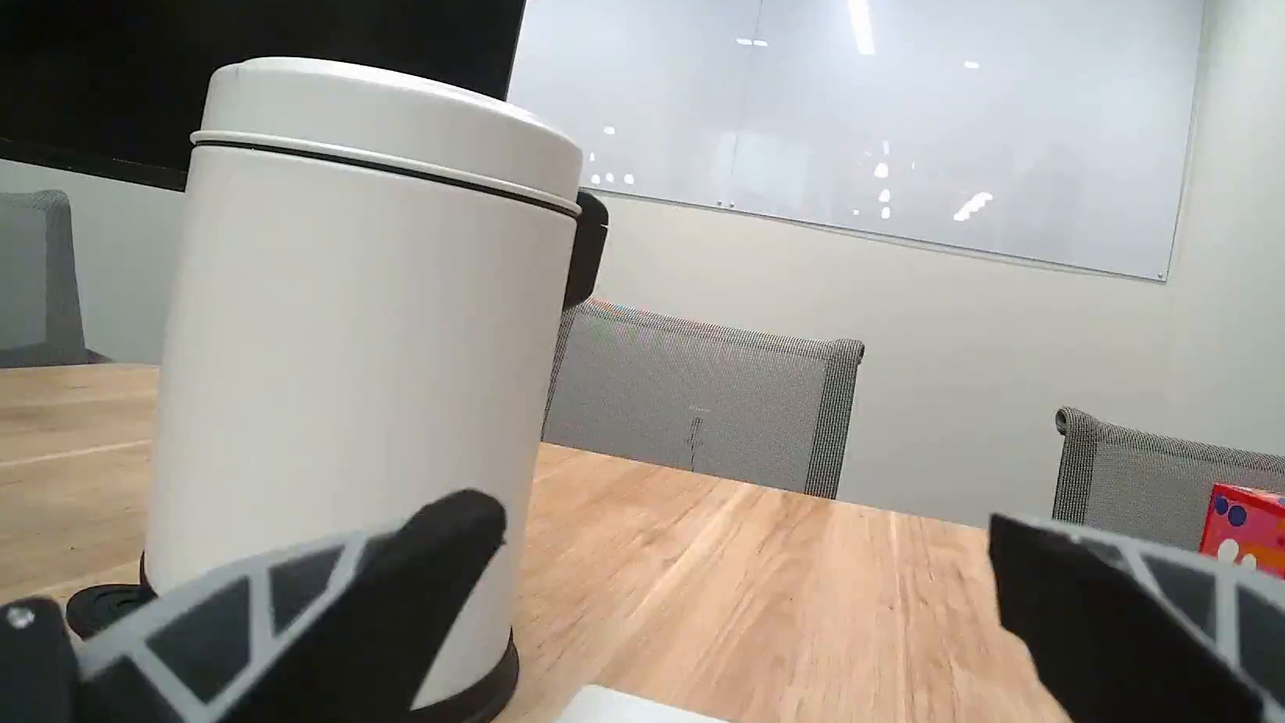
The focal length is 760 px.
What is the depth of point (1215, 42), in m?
2.258
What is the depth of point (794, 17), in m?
2.609
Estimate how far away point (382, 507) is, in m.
0.277
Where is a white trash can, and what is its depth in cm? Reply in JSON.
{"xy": [378, 224], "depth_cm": 26.4}
